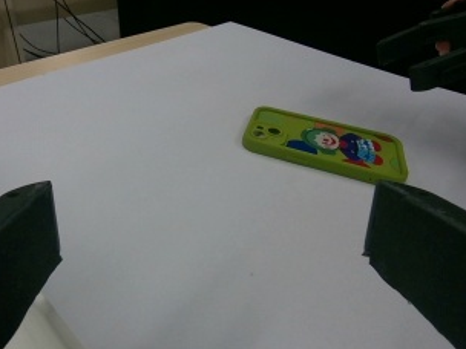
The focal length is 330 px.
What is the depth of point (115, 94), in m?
0.417
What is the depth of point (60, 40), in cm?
203.1
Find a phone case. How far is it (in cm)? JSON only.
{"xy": [356, 152], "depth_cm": 32.9}
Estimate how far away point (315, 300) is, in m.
0.211
